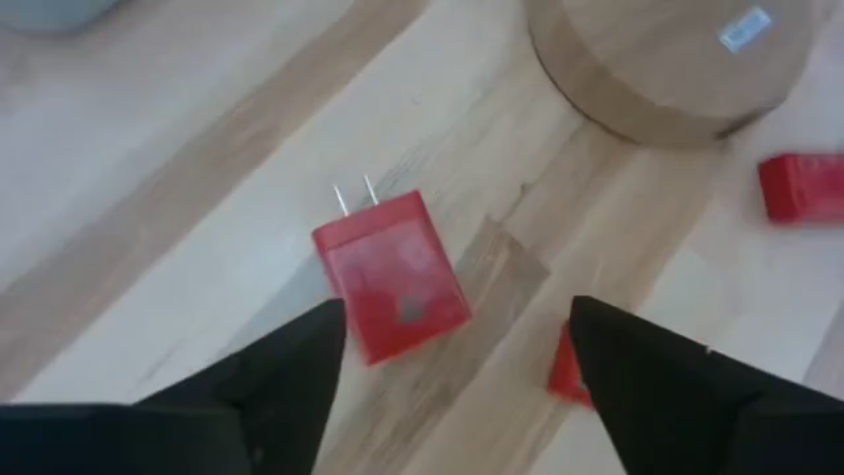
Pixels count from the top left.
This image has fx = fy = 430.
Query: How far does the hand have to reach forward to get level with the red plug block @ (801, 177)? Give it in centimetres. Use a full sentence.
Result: Along the gripper's pointing direction, the red plug block @ (801, 177) lies ahead of the fingertips by 11.9 cm.
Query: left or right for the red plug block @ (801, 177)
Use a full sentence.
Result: Measured against the claw, the red plug block @ (801, 177) lies right.
